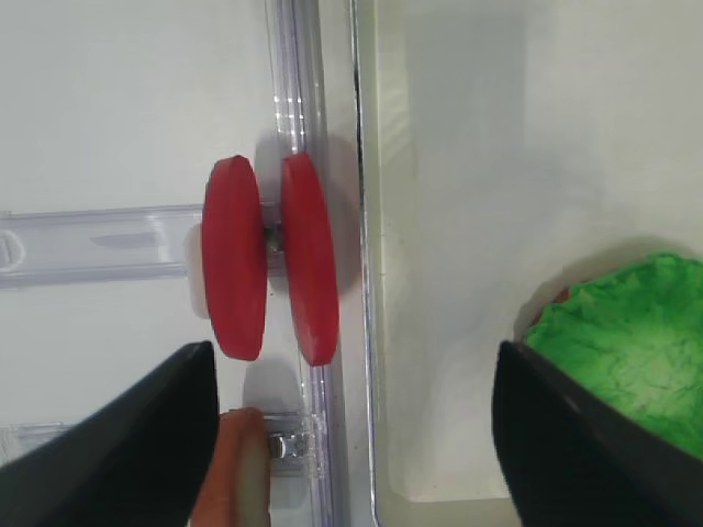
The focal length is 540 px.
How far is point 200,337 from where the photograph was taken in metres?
0.273

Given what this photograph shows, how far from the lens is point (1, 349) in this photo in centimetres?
27.1

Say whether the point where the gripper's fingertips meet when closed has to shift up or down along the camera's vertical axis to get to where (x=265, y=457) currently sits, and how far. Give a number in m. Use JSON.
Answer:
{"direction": "down", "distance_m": 0.081}

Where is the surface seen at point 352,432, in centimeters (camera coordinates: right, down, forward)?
(0.0, 10.3, 28.8)

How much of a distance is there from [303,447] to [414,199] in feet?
0.478

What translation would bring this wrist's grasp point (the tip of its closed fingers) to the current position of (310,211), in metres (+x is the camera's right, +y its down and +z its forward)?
(-0.015, -0.037, 0.060)

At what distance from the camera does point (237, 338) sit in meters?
0.187

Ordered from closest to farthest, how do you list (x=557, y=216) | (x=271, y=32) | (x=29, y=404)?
(x=271, y=32) < (x=557, y=216) < (x=29, y=404)

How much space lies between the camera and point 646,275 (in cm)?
24.2

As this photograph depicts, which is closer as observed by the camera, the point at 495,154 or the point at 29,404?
the point at 495,154

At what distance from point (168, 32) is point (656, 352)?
26.5cm

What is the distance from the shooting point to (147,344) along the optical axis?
273 mm

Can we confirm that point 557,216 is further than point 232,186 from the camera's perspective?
Yes

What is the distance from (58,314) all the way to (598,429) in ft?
0.853

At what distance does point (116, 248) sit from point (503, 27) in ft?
0.665

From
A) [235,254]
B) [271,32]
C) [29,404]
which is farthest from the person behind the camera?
[29,404]

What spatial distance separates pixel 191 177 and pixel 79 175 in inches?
1.99

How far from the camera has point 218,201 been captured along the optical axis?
0.586 feet

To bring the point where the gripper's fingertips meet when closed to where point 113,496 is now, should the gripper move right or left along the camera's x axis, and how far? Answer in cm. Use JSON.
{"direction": "left", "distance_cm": 3.3}

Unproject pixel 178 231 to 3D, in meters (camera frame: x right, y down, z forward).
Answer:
(-0.083, -0.004, 0.257)

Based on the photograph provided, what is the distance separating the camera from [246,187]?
0.211 metres

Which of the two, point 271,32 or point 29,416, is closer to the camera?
point 271,32

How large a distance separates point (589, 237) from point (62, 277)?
25.4 cm

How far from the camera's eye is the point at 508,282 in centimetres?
26.6

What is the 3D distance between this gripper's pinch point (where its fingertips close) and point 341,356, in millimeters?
159

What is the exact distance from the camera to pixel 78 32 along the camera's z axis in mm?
232

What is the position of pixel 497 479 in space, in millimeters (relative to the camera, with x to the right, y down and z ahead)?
(80, 132, 299)
